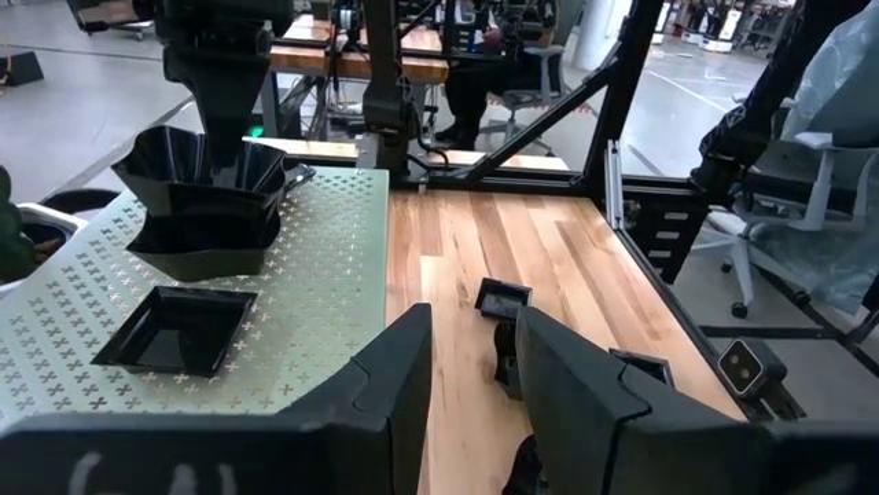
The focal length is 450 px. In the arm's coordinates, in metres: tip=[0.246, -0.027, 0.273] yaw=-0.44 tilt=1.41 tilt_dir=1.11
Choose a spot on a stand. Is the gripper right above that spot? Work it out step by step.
Stand: at (316, 261)
Spot straight below the gripper: below the image
Offset right in the image ≈ -0.095 m
Offset up in the image ≈ 0.200 m
Image right, in the arm's axes = (cos(yaw), sin(yaw)) = (cos(-0.44), sin(-0.44)) = (0.905, -0.426)
Image up, in the arm's axes = (-sin(yaw), cos(yaw)) = (0.426, 0.905)
Move = offset right * image right + offset up * image up = -0.095 * (0.905, -0.426) + 0.200 * (0.426, 0.905) = (-0.001, 0.221) m
Goal = tip + move = (0.246, -0.027) + (-0.001, 0.221) = (0.245, 0.194) m
Length of the move = sqrt((-0.001)^2 + 0.221^2) = 0.221 m
Lined up (within 0.02 m)? 0.221 >= 0.02, so no
